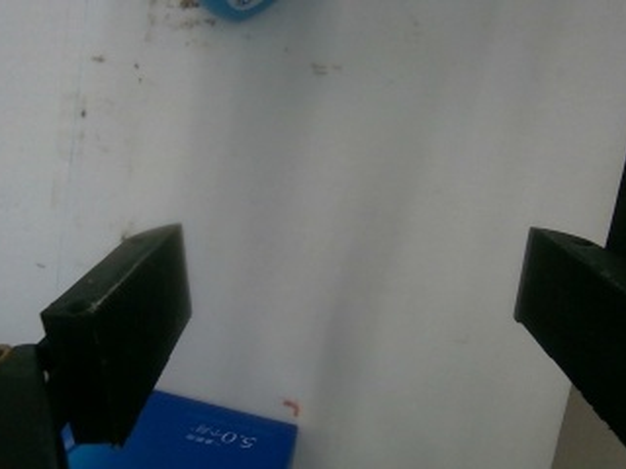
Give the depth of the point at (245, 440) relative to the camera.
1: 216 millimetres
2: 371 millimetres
1

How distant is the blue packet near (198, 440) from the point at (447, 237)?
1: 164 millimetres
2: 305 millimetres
1

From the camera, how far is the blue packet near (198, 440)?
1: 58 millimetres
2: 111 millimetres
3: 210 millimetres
3

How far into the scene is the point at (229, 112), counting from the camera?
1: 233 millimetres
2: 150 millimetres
1

